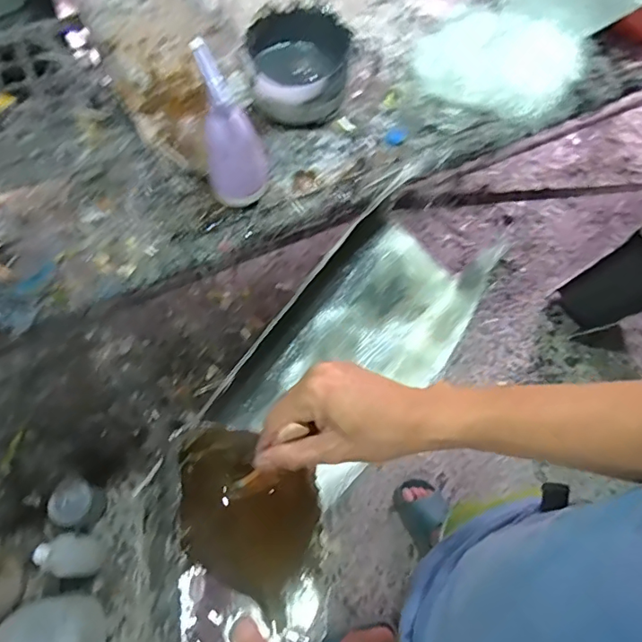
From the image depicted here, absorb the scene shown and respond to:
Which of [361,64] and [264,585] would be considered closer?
[264,585]

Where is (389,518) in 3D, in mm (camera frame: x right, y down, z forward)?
(173, 497, 1299)

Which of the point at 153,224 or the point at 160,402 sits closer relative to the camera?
the point at 153,224

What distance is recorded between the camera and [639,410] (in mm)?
345

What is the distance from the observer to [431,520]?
1.287m

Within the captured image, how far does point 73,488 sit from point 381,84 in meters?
1.082

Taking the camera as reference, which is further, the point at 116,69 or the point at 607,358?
the point at 607,358

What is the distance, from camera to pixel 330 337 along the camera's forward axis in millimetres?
568

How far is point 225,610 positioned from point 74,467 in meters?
1.101

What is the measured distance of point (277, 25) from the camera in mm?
843

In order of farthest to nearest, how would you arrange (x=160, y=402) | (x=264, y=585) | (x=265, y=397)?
1. (x=160, y=402)
2. (x=265, y=397)
3. (x=264, y=585)

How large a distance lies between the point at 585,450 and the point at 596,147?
1755 mm

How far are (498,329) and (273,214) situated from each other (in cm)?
96.4

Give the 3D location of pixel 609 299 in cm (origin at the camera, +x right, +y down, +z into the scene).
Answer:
(76.9, -5.9, 137.8)

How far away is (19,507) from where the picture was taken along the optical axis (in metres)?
1.329

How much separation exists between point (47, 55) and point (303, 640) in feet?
3.292

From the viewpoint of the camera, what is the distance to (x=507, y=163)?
1.724 m

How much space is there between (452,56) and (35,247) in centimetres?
73.8

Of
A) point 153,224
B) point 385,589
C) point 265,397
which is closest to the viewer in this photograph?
point 265,397

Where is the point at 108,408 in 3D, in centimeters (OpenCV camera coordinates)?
(-57.5, 23.7, 140.0)

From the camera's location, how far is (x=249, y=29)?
839 mm

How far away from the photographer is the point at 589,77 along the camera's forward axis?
2.957 feet

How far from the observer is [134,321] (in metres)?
1.462
